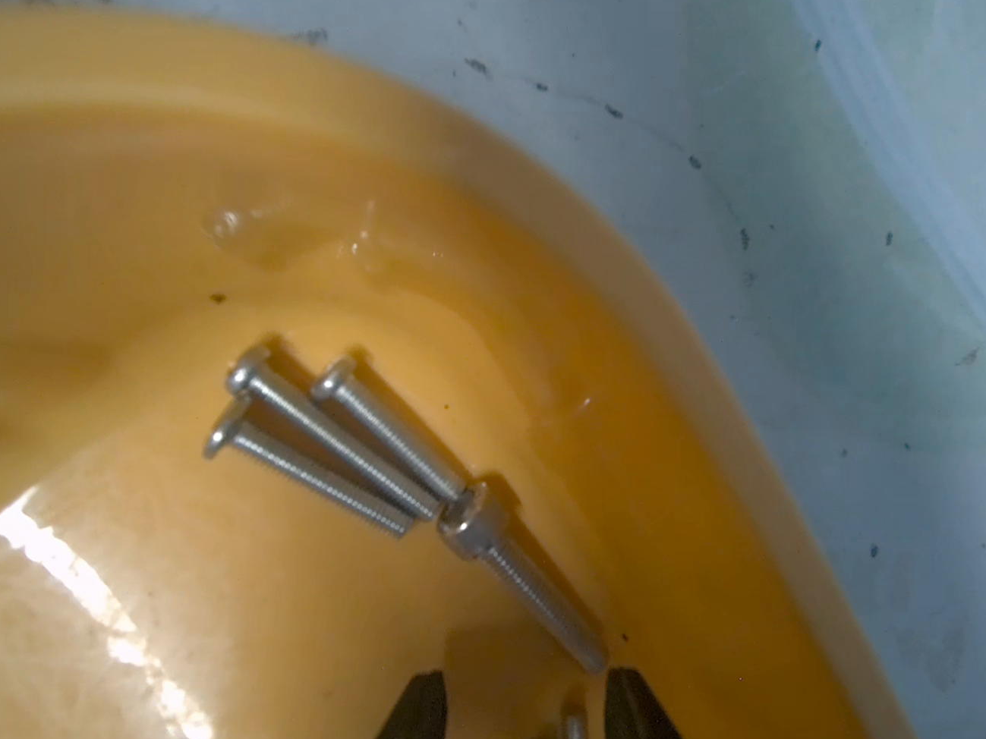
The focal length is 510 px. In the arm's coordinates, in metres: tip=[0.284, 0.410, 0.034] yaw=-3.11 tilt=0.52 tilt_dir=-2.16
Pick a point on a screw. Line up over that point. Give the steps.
Screw: pixel (254, 379)
Going straight down, the gripper lands at: (494, 652)
Offset right in the picture ≈ -0.045 m
Offset up in the picture ≈ 0.054 m
Picture right, in the arm's axes = (cos(yaw), sin(yaw)) = (cos(-3.11), sin(-3.11)) = (-1.000, -0.032)
Picture up, in the arm's axes = (-sin(yaw), cos(yaw)) = (0.032, -1.000)
Move = offset right × picture right + offset up × picture up = -0.045 × (-1.000, -0.032) + 0.054 × (0.032, -1.000) = (0.047, -0.053) m
Target = tip + move = (0.284, 0.410) + (0.047, -0.053) = (0.331, 0.357) m
Distance to move = √(0.047² + (-0.053)²) = 0.071 m
Lined up already (within 0.02 m)? 0.071 ≥ 0.02, so no
